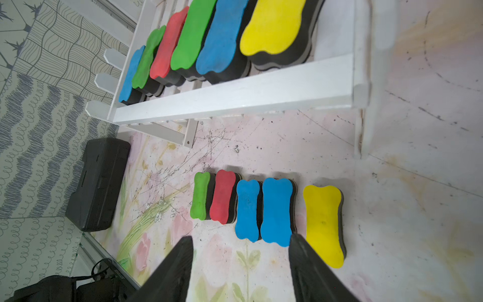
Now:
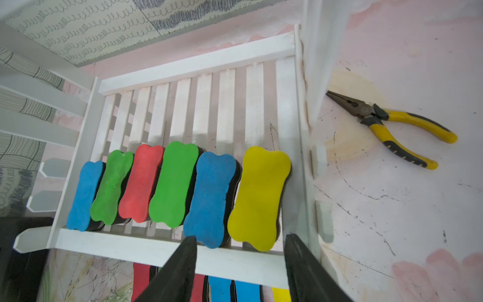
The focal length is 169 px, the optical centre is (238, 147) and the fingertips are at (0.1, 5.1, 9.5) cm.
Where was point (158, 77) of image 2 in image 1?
out of view
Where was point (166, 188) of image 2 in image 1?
[187, 37]
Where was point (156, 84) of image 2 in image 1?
out of view
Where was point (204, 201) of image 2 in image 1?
[219, 31]
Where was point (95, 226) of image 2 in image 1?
[139, 98]
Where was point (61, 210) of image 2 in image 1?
[117, 92]
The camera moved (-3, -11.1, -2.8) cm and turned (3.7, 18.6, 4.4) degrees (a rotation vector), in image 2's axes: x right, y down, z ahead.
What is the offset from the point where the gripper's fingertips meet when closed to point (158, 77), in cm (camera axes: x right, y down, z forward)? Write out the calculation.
Match in image 1: out of view, so can't triangulate
Depth ~ 21.7 cm
Right of the camera ~ -10.3 cm
Down from the camera ~ -8.4 cm
Offset = (right, down, depth) - fingertips = (-10.3, -8.4, 21.7) - (0.1, 5.1, 9.5) = (-10.4, -13.5, 12.2) cm
Between the fingers? no
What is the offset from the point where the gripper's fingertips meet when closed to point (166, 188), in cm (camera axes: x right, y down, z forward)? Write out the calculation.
Match in image 1: (187, 37)
Lens distortion: small
With the camera's turn undone = (187, 37) rotated by (-3.7, -18.6, -4.4) degrees = (112, 41)
Parallax in y = 41 - 188 = -147 px
Pixels from centre = 41 - 147 = -106 px
Depth = (focal length * move down - pixels from centre * move ahead) / parallax = (169 * (-11.1) - (-106) * (-2.8)) / (-147) = (-1875.9 - 296.8) / (-147) = -2172.7 / (-147) = 14.8 cm
Right of the camera ~ -6.3 cm
Down from the camera ~ 3.4 cm
Offset = (right, down, depth) - fingertips = (-6.3, 3.4, 14.8) - (0.1, 5.1, 9.5) = (-6.4, -1.7, 5.3) cm
Between the fingers? no
